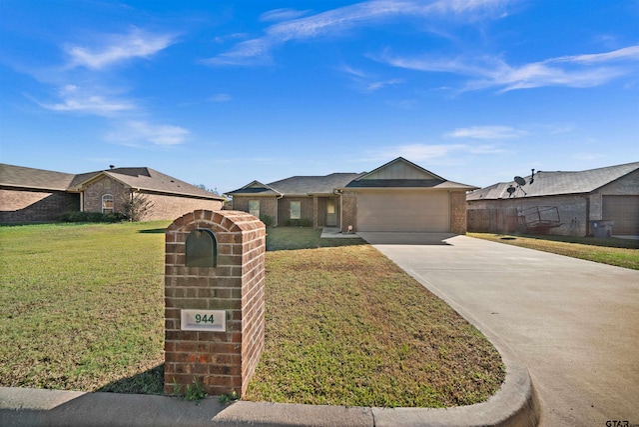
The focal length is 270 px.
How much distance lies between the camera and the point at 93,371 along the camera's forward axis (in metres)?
2.45

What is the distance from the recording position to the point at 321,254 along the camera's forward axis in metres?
8.77

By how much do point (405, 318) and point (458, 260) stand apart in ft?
17.0

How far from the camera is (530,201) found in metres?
18.4

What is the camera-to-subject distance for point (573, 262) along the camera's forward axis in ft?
25.3

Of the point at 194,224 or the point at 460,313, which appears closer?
the point at 194,224

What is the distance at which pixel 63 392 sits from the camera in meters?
2.13

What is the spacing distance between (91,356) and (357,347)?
2733mm

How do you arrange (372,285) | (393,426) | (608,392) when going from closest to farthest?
(393,426), (608,392), (372,285)

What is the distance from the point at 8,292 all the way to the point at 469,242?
14.2 m

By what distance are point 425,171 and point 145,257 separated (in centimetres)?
1432

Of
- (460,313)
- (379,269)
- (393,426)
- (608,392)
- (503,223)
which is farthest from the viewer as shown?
(503,223)

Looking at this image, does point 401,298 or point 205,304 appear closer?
point 205,304

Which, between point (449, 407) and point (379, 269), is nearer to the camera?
point (449, 407)

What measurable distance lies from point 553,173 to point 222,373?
1013 inches

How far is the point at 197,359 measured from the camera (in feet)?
7.09

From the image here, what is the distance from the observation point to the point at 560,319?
3.80 m

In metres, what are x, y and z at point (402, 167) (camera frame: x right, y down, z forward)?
(4.96, -2.73, 15.91)

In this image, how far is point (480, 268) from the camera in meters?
6.93

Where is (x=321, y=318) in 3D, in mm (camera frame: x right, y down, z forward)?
(35, 1454, 3711)

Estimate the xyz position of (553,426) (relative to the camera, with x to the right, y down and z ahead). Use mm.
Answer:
(1745, 1585, 1995)

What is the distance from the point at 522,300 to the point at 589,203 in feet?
54.6

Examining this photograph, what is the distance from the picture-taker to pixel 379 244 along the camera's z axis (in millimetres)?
11195
